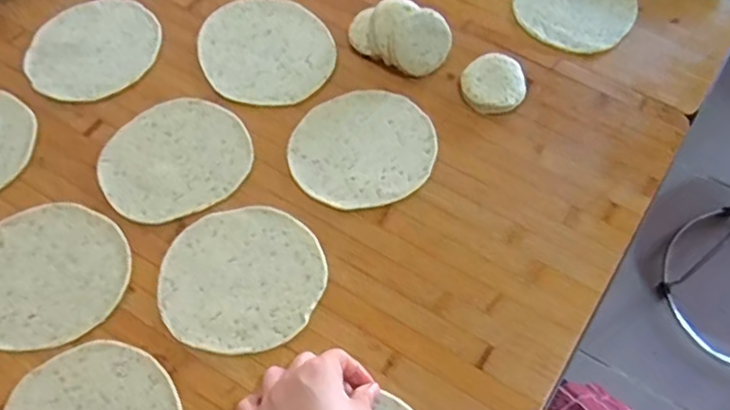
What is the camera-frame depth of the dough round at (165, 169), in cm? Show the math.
Opposite edges: (97, 161), (253, 161)
Actual size across the view ≈ 14.5 cm
Size in pixels = 253 - 97 = 156 px
Focal length ≈ 600 px
Distance = focal length × actual size / size in pixels = 600 × 14.5 / 156 = 55.8 cm
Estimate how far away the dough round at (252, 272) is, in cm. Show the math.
Opposite edges: (157, 281), (327, 281)
Actual size across the view ≈ 14.4 cm
Size in pixels = 327 - 157 = 170 px
Distance = focal length × actual size / size in pixels = 600 × 14.4 / 170 = 50.8 cm
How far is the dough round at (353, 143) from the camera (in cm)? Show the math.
Opposite edges: (286, 150), (438, 150)
Actual size across the view ≈ 14.2 cm
Size in pixels = 438 - 286 = 152 px
Distance = focal length × actual size / size in pixels = 600 × 14.2 / 152 = 56.1 cm
